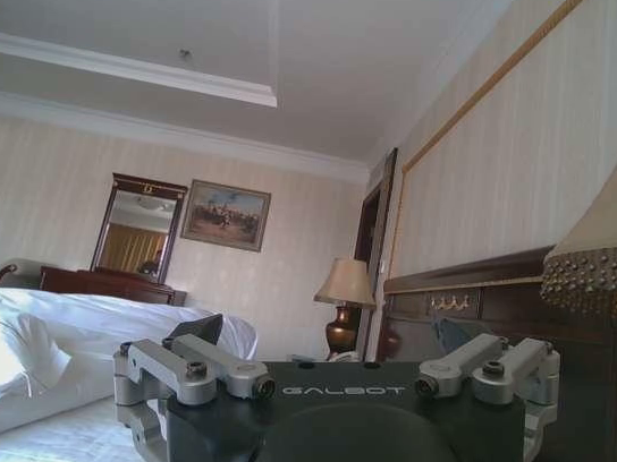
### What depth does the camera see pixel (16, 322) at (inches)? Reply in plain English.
Pixel (16, 322) has a depth from the camera of 37.0 inches.

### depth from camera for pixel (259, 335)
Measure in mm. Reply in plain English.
Pixel (259, 335) appears at a camera distance of 4126 millimetres.

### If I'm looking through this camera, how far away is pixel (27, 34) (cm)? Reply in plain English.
The camera is separated from pixel (27, 34) by 327.8 centimetres.

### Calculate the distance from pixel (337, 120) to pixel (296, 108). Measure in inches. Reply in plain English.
Measured in 3D, the distance from pixel (337, 120) to pixel (296, 108) is 13.8 inches.

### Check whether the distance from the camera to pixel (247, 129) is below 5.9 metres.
Yes.

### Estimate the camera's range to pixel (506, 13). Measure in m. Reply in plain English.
From the lens, pixel (506, 13) is about 1.750 metres away.

